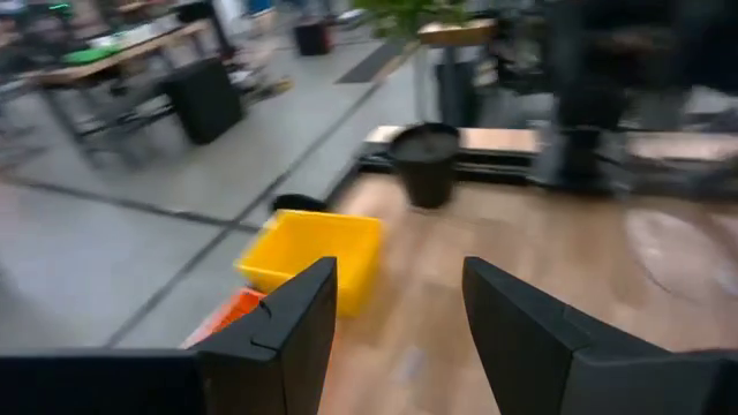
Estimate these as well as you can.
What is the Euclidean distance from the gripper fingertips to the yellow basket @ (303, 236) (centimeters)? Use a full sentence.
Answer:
The straight-line distance between the gripper tips and the yellow basket @ (303, 236) is 42 cm.
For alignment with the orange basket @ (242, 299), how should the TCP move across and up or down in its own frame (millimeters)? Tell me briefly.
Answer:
Go 161 mm left and 190 mm down.
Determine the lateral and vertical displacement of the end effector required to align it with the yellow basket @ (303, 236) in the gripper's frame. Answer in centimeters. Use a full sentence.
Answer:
It's 11 cm left and 16 cm down in the gripper's frame.
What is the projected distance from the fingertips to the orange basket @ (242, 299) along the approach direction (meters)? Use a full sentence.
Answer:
Only counting the approach direction, the orange basket @ (242, 299) is forward of the fingertip plane by 0.28 m.
